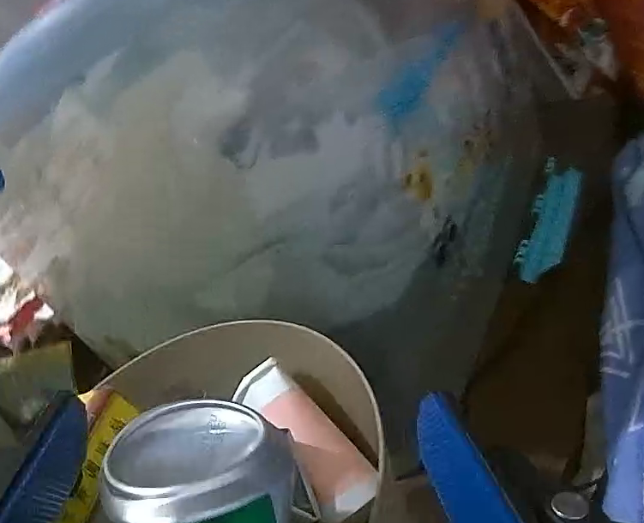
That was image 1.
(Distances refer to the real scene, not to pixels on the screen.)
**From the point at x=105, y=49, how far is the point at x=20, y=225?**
0.222 m

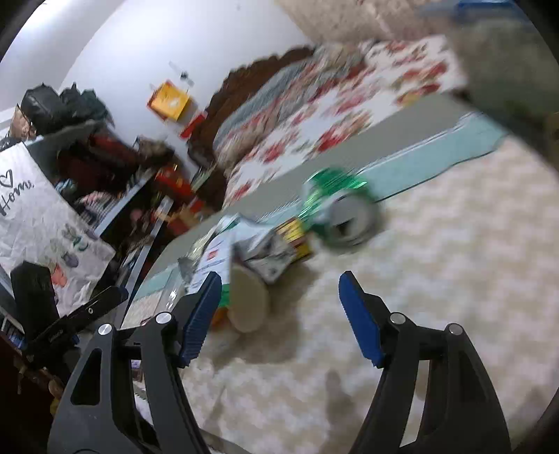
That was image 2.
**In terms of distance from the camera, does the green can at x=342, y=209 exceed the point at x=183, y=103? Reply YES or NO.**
NO

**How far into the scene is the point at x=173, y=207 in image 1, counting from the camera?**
0.250 m

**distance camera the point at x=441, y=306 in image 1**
0.367 m

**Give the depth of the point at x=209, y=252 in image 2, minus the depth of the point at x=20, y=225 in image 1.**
-0.127 m

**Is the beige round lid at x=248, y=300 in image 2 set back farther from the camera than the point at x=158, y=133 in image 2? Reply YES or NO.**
NO

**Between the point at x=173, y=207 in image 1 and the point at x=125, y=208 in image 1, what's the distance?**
0.031 m

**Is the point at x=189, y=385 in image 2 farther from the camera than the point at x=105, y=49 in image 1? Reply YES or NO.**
YES

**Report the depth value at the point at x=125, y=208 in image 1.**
0.259 m

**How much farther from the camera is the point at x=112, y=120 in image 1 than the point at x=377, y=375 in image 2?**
0.097 m

